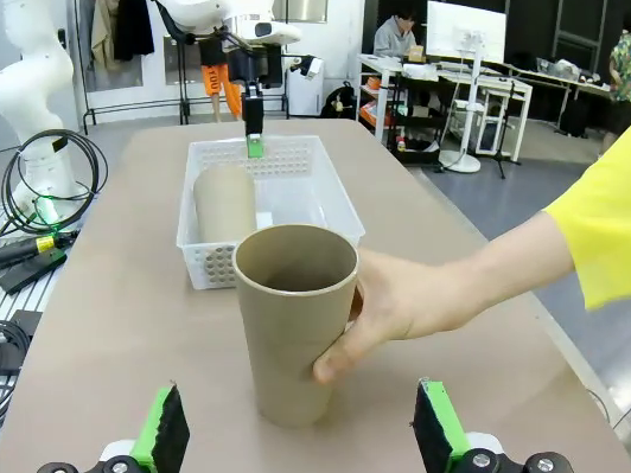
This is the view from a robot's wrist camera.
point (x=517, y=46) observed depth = 4.1 m.
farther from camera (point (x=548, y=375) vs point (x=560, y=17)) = Point (x=560, y=17).
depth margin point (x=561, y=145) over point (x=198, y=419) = 3.7 m.
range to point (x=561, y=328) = 1.7 m.
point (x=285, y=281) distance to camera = 0.3 m.
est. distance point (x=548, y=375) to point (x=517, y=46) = 4.7 m.
